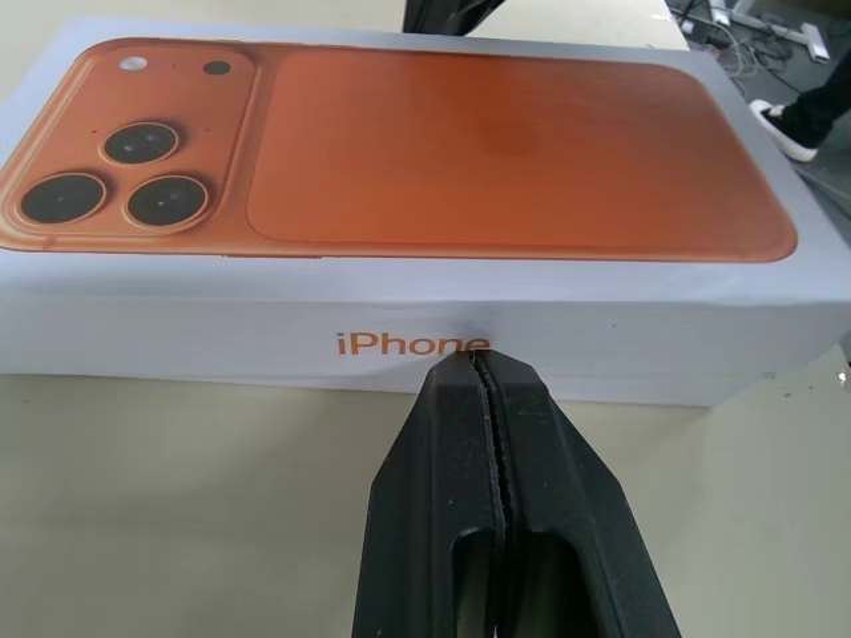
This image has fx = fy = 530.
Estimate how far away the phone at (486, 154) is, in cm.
11.3
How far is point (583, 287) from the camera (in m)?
0.090
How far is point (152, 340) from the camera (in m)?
0.100
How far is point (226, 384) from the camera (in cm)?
11.5
